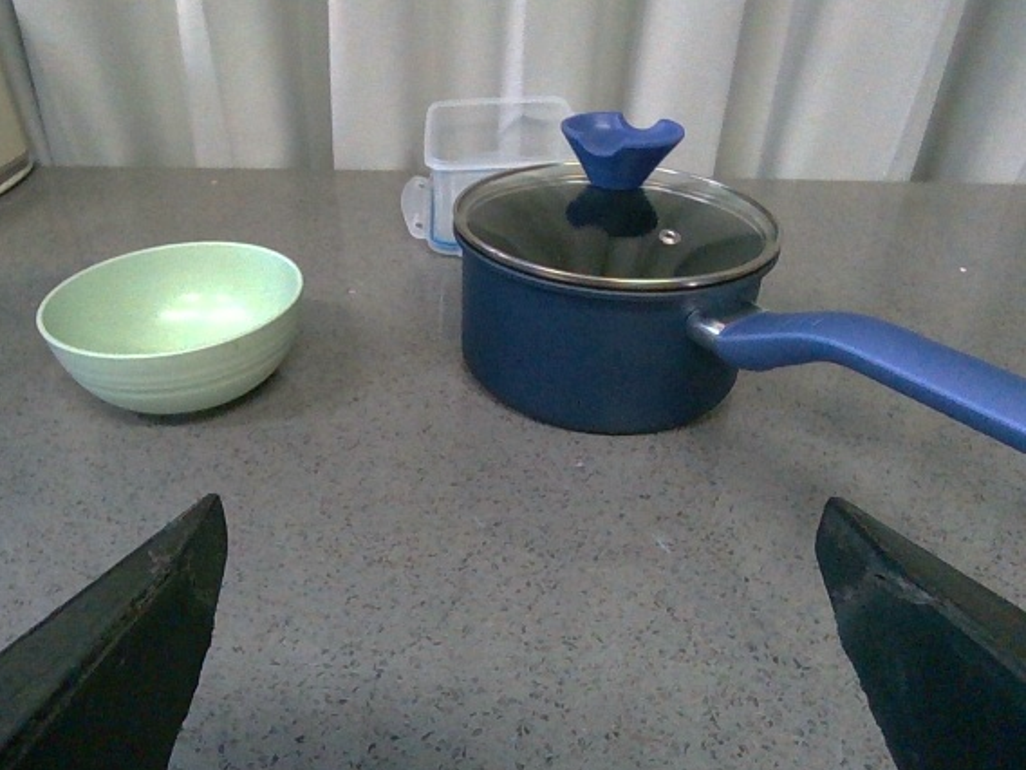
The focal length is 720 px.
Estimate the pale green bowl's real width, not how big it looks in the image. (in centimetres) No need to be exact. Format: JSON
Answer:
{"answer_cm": 12}
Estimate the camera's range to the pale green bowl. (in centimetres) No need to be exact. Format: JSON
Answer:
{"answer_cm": 43}
